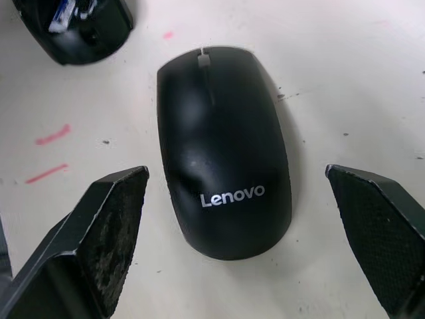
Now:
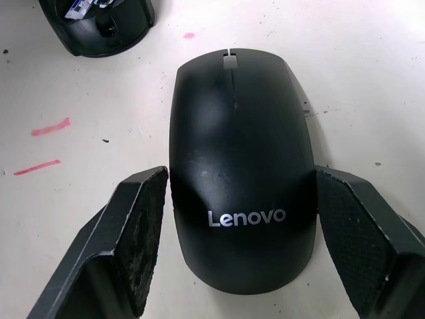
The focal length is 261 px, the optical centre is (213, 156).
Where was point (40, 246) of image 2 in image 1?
hidden
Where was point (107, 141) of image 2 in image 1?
[108, 142]
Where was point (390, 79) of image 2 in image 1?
[352, 59]
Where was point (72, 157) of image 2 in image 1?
[77, 161]
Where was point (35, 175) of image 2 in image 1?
[45, 180]
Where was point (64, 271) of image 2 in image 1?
on the gripper
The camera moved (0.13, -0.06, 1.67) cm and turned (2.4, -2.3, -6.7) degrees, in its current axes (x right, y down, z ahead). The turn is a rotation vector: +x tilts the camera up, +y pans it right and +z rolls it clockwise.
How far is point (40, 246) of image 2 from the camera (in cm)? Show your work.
In image 1: hidden, so can't triangulate
Estimated depth ≈ 11.5 cm
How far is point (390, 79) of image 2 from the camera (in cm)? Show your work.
In image 1: (352, 59)
Lens distortion: small
Corrected for the turn = (352, 59) rotated by (-2.4, 2.3, 6.7) degrees = (374, 87)
Shift in x = 374 - 390 = -16 px
Pixels from centre = 374 - 213 = 161 px
Depth = (focal length * move right - pixels from centre * move ahead) / shift = (261 * 0.13 - 161 * 1.67) / (-16) = (33.93 - 268.87) / (-16) = -234.94 / (-16) = 14.7 cm
